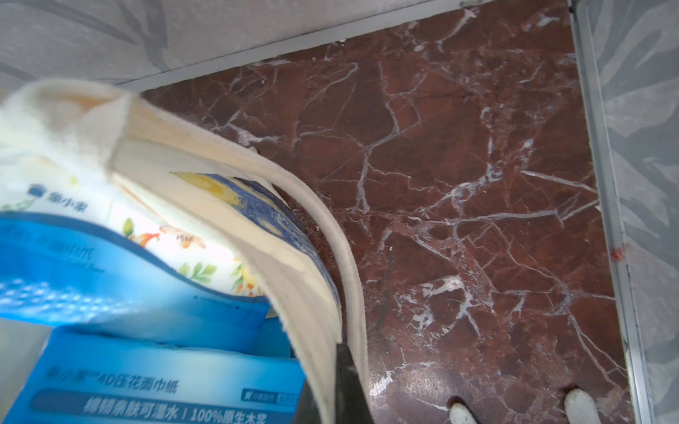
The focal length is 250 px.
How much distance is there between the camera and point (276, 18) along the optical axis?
0.343 meters

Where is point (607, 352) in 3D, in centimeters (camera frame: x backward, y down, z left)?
(-30.3, 15.4, -31.6)

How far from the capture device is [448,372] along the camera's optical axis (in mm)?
324

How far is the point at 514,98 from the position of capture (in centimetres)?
32.0

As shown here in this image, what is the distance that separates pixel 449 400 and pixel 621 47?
466 mm

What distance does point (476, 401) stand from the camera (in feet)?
1.048

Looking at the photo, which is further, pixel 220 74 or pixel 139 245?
pixel 220 74

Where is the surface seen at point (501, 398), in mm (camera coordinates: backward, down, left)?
(-316, 218, -203)

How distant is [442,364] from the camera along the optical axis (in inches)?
12.79

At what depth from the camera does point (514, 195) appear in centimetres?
31.9

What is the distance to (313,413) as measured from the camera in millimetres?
62

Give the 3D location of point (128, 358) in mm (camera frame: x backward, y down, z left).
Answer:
(-116, 67, 104)

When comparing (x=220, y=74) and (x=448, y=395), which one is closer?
(x=448, y=395)

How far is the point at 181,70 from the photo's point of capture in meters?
0.386

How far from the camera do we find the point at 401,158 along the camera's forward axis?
33.6 cm

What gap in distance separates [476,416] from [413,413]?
0.077 metres

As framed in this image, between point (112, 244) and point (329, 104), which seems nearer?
point (112, 244)

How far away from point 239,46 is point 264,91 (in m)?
0.087

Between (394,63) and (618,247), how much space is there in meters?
0.378

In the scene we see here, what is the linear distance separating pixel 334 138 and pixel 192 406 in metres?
0.303

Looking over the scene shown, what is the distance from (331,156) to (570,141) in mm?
294
